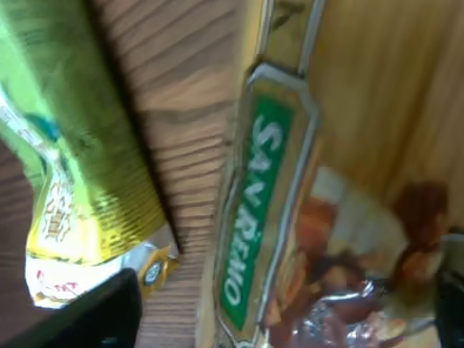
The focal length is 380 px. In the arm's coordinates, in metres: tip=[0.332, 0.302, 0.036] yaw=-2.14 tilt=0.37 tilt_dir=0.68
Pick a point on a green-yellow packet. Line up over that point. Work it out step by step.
Green-yellow packet: at (4, 33)
Where the gripper would land: (286, 290)
Offset right in the image ≈ -0.097 m
Offset up in the image ≈ 0.060 m
Image right, in the arm's axes = (cos(yaw), sin(yaw)) = (cos(-2.14), sin(-2.14)) = (-0.539, -0.842)
Image up, in the arm's axes = (-sin(yaw), cos(yaw)) = (0.842, -0.539)
Move = offset right * image right + offset up * image up = -0.097 * (-0.539, -0.842) + 0.060 * (0.842, -0.539) = (0.103, 0.049) m
New position = tip + move = (0.332, 0.302) + (0.103, 0.049) = (0.435, 0.351) m
Length of the move = sqrt(0.103^2 + 0.049^2) = 0.114 m
Lined up to begin with (within 0.02 m)? 0.114 >= 0.02, so no
